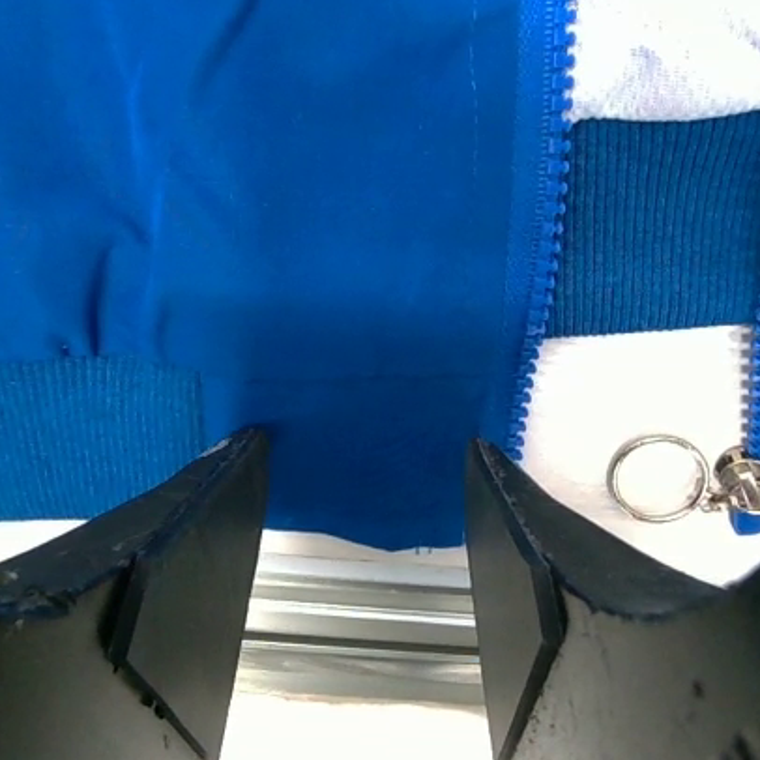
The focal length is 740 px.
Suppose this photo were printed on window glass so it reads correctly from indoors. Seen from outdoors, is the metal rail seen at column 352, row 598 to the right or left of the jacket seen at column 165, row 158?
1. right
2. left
2
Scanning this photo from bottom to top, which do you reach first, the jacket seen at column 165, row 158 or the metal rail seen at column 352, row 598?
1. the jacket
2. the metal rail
2
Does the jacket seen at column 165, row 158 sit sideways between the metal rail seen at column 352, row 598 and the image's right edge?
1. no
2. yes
1
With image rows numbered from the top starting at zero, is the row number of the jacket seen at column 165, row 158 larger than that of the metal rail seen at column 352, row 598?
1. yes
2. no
2
